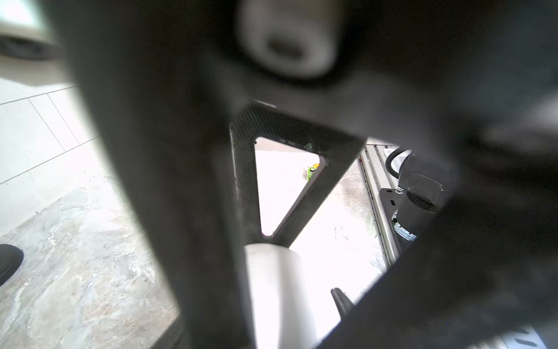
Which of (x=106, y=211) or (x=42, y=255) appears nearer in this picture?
(x=42, y=255)

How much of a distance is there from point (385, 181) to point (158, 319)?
48.0 cm

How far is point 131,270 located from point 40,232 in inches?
9.88

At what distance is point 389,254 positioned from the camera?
315 millimetres

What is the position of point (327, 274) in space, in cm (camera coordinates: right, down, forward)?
(7.2, 14.2, 29.0)

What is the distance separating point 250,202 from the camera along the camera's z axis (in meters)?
0.10

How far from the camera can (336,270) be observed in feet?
0.97

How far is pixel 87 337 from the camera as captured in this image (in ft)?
0.73

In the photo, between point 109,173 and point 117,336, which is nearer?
point 117,336

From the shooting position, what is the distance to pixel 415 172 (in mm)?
284

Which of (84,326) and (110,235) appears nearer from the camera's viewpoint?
(84,326)

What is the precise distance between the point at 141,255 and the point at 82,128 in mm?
432

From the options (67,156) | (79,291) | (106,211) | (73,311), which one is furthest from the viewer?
(67,156)

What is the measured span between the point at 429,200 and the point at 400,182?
0.04 metres

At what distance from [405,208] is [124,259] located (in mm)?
479

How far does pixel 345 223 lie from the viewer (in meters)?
0.37

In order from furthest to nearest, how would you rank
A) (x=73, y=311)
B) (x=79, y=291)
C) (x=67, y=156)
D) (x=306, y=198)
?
(x=67, y=156) > (x=79, y=291) > (x=73, y=311) > (x=306, y=198)

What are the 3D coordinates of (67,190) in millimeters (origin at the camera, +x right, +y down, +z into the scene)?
(-551, 39, 478)

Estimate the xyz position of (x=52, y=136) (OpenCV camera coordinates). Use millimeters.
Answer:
(-548, -86, 450)

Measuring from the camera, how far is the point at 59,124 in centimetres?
46.4

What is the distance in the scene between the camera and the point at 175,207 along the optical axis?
0.03 metres

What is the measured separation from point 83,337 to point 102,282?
0.236ft

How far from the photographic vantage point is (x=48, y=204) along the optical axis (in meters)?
0.44
